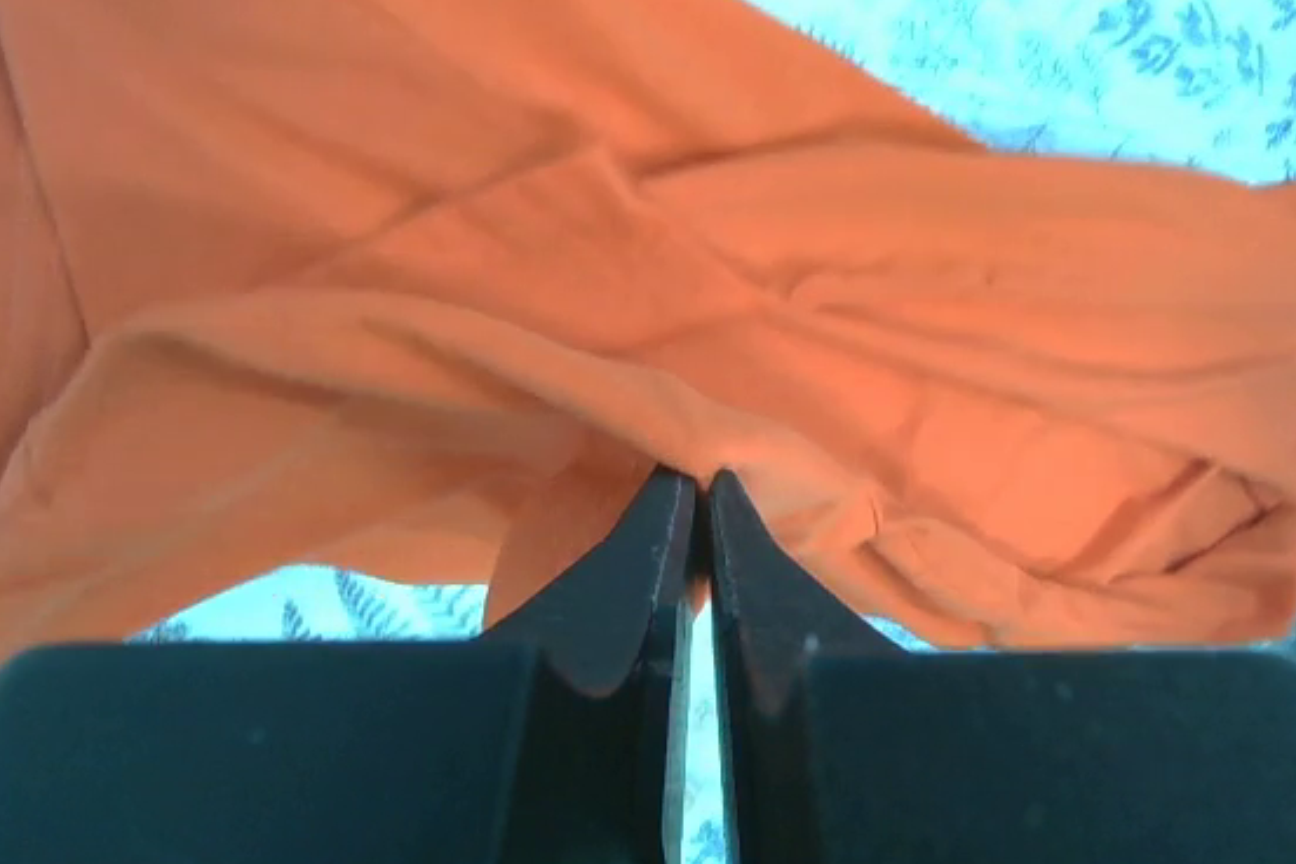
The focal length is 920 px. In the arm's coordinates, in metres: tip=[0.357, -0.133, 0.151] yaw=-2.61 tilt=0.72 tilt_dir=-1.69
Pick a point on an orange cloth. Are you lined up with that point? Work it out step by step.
Orange cloth: at (412, 214)
Where the gripper would land if it went straight down: (539, 355)
Offset right in the image ≈ -0.019 m
Offset up in the image ≈ 0.030 m
Image right, in the arm's axes = (cos(yaw), sin(yaw)) = (cos(-2.61), sin(-2.61)) = (-0.862, -0.507)
Image up, in the arm's axes = (-sin(yaw), cos(yaw)) = (0.507, -0.862)
Move = offset right × image right + offset up × image up = -0.019 × (-0.862, -0.507) + 0.030 × (0.507, -0.862) = (0.032, -0.016) m
Goal = tip + move = (0.357, -0.133) + (0.032, -0.016) = (0.389, -0.149) m
Length of the move = √(0.032² + (-0.016)²) = 0.036 m
Lined up (within 0.02 m)? 0.036 ≥ 0.02, so no
